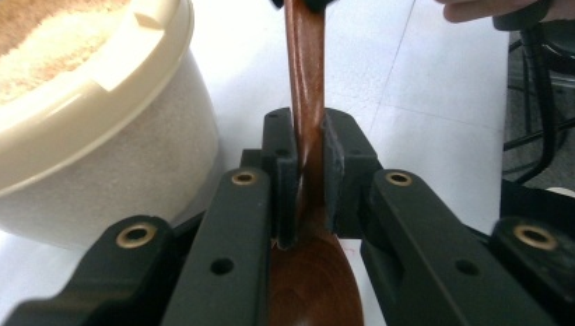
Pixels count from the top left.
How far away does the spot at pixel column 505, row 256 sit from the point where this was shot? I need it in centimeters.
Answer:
6.3 cm.
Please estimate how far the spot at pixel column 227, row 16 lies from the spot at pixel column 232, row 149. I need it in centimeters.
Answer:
My estimate is 22.4 cm.
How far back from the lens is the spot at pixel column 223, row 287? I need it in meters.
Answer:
About 0.051 m.
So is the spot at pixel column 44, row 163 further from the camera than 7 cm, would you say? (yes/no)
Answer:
yes
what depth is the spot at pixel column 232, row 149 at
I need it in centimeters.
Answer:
It's 28.4 cm away.
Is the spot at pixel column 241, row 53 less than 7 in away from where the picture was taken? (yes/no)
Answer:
no
